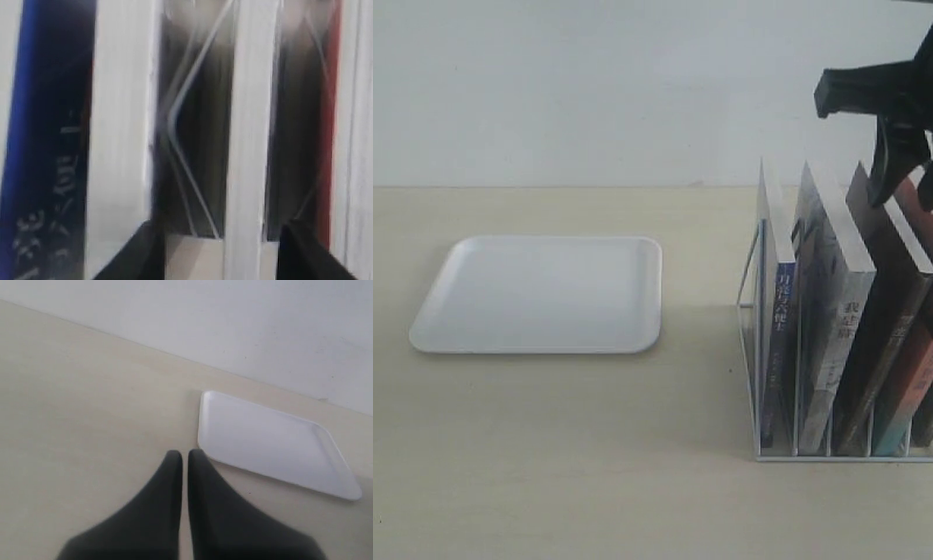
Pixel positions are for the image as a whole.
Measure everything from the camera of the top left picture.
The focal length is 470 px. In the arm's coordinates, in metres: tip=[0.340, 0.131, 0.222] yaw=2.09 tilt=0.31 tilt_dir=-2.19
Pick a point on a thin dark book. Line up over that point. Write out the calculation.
Thin dark book: pixel (246, 112)
Where the gripper would land: (230, 234)
Gap right in the image ≈ 0.003 m
Gap up in the image ≈ 0.036 m
Image right, in the arm's axes = (cos(yaw), sin(yaw)) = (cos(2.09), sin(2.09)) = (-0.496, 0.868)
Image up, in the arm's axes = (-sin(yaw), cos(yaw)) = (-0.868, -0.496)
Move = gap right × image right + gap up × image up = 0.003 × (-0.496, 0.868) + 0.036 × (-0.868, -0.496) = (-0.033, -0.015) m
New position = tip + move = (0.340, 0.131) + (-0.033, -0.015) = (0.307, 0.116) m
Distance to move = √((-0.033)² + (-0.015)²) = 0.036 m
Lined up to begin with (within 0.02 m)? 0.036 ≥ 0.02, so no
